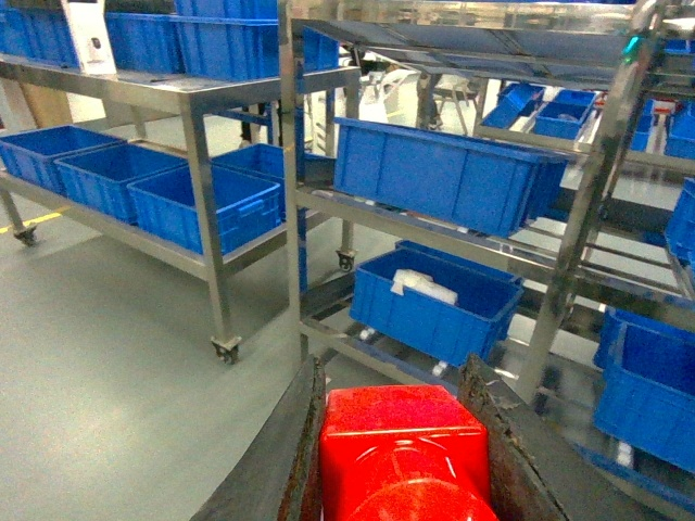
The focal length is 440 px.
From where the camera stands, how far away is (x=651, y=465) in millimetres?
1013

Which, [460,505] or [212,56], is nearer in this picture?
[460,505]

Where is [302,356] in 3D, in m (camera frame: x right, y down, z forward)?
(-0.157, 0.265, 1.369)

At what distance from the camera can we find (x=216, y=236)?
4.182 feet

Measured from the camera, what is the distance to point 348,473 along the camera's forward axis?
7.0cm

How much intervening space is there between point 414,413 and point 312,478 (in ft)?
0.075

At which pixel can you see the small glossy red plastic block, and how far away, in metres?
[403, 450], 0.080 metres

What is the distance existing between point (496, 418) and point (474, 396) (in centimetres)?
1.1

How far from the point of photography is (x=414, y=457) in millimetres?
80

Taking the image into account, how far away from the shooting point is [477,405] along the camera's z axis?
0.279 feet

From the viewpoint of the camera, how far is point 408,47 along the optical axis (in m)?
1.029

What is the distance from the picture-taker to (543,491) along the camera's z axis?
6.2 centimetres

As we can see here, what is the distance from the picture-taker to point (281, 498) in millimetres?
61

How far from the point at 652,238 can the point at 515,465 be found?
4.895 ft

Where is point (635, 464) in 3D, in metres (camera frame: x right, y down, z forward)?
(0.656, 0.445, 1.010)

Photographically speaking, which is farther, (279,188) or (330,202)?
(279,188)

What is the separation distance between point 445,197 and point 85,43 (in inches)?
49.18

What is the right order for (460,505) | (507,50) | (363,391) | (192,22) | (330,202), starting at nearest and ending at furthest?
(460,505) < (363,391) < (507,50) < (330,202) < (192,22)
